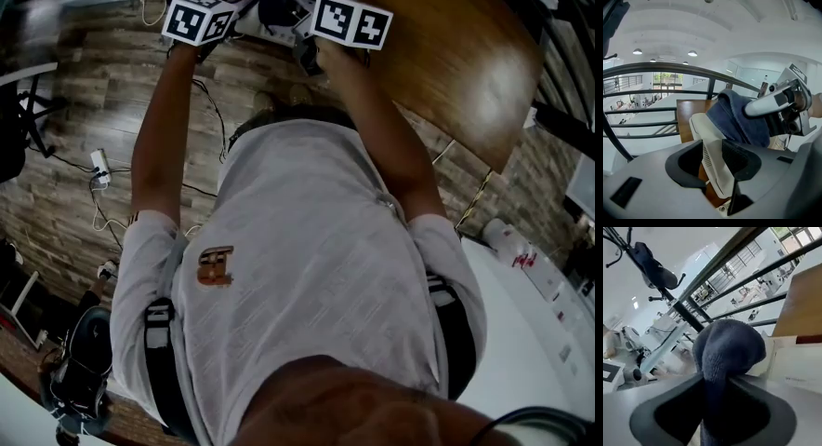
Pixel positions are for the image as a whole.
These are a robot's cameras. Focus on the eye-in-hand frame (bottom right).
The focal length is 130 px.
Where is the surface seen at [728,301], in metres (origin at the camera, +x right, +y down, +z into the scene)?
(0.734, -1.595, 5.577)

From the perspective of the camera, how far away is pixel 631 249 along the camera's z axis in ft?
1.510

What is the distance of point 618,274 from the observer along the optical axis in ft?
10.141

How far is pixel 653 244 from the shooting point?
362.6 cm

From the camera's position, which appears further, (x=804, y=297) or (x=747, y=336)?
(x=804, y=297)

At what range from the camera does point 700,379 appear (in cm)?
9.7

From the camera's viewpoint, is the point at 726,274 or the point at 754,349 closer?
the point at 754,349

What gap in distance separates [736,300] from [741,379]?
5.888 metres

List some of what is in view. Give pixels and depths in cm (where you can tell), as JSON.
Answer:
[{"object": "coat stand", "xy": [622, 242], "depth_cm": 44.3}, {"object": "telephone", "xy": [813, 365]}, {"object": "cloth", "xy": [725, 344], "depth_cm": 10.6}]

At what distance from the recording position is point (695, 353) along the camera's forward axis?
12.4 centimetres

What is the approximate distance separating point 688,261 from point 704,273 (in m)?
5.061

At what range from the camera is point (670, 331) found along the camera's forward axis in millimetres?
1713

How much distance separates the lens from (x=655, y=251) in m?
3.866

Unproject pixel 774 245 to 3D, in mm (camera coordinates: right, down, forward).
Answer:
(3746, -5261, 5740)

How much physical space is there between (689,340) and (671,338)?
5.030 feet

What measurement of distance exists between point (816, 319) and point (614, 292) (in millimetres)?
4829

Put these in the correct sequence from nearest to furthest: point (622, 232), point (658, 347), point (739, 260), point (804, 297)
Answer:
point (804, 297), point (658, 347), point (622, 232), point (739, 260)

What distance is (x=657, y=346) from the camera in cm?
160.7
